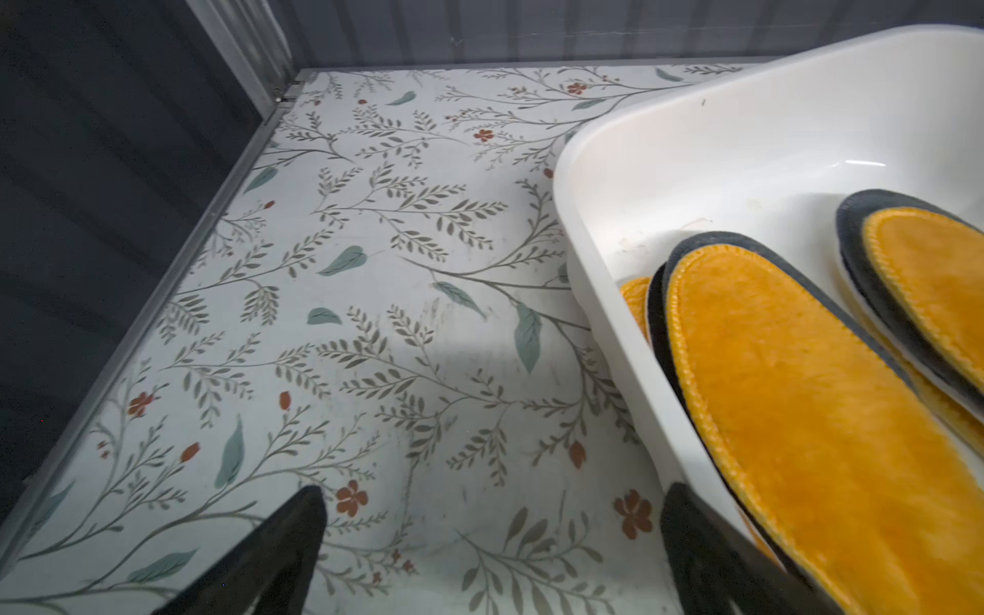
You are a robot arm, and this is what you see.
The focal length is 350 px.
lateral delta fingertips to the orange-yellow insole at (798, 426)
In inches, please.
right: 4.5
